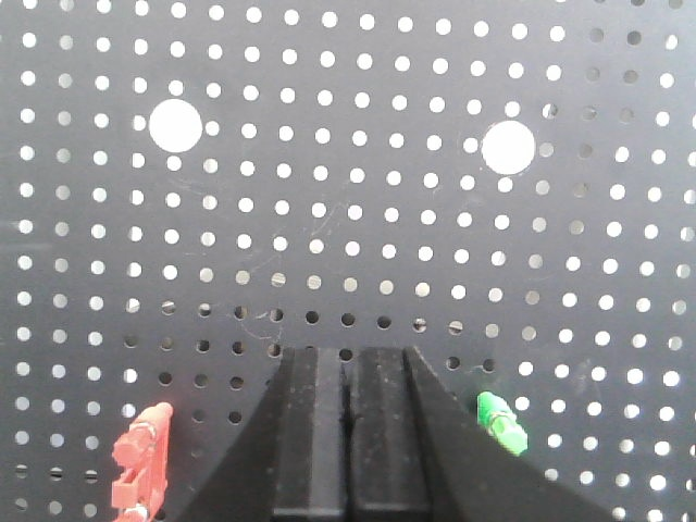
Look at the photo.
Give me the depth of the surface at <178, 179>.
a: 0.24 meters
b: 0.14 meters
a
distance from camera to the surface at <521, 120>?
a: 0.23 meters
b: 0.42 meters
a
Depth to the surface at <85, 349>, please.
a: 0.24 meters
b: 0.99 meters
c: 0.62 meters
d: 0.39 meters
a
depth of the surface at <448, 101>
a: 0.46 meters
b: 0.23 meters
b
From the camera, how far is the surface at <57, 154>?
a: 0.42 meters
b: 0.73 meters
c: 0.24 meters
d: 1.28 meters
c
distance from camera to the surface at <614, 337>?
a: 0.02 meters
b: 0.05 meters
c: 0.11 meters
d: 0.24 meters
d
